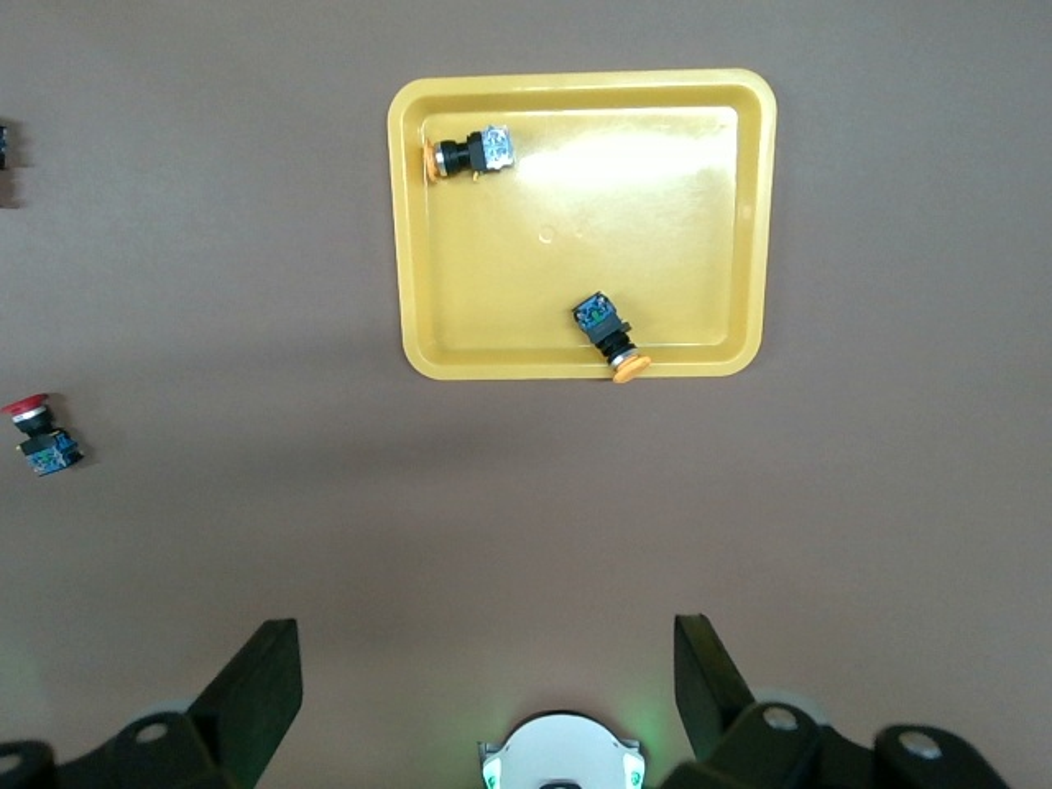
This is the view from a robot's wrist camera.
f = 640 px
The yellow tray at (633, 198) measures 33.1 centimetres across.
